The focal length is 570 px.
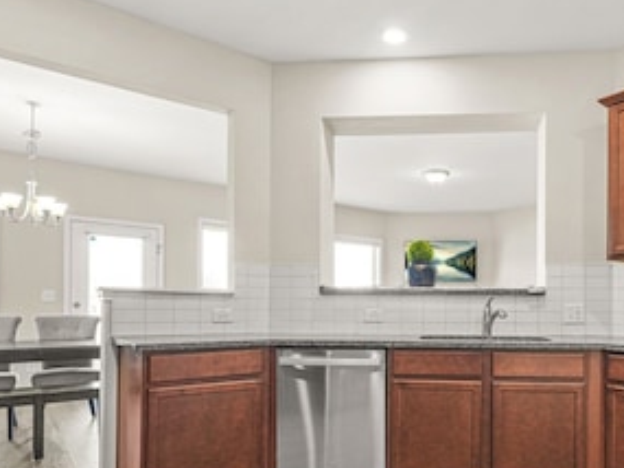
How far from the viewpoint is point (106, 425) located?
3.30 m

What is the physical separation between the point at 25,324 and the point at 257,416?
4.54 m

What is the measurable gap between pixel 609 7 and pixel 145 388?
3.02 metres

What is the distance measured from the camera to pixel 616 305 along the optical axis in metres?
3.08

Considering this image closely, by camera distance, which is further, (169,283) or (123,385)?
(169,283)

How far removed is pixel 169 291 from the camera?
138 inches

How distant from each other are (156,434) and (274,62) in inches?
94.1

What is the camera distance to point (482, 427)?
278 cm

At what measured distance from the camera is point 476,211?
30.7ft

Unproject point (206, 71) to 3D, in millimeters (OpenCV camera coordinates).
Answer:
(-568, -944, 3726)

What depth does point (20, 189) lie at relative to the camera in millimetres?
6921

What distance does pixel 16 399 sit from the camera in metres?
4.41

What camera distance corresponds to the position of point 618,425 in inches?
98.3

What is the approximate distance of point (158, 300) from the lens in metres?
3.43

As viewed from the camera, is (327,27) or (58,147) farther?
(58,147)

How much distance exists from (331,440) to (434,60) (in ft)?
7.89

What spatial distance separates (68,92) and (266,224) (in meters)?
2.21

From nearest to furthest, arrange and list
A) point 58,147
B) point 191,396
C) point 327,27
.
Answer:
point 191,396 < point 327,27 < point 58,147

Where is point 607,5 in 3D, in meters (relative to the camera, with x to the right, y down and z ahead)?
(1.56, -1.20, 2.86)

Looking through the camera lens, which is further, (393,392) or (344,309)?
(344,309)

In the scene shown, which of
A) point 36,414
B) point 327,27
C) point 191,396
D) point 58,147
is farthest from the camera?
point 58,147

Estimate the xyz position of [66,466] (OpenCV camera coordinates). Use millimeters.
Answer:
(-1542, 1547, 3948)

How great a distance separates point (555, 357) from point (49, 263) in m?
5.85
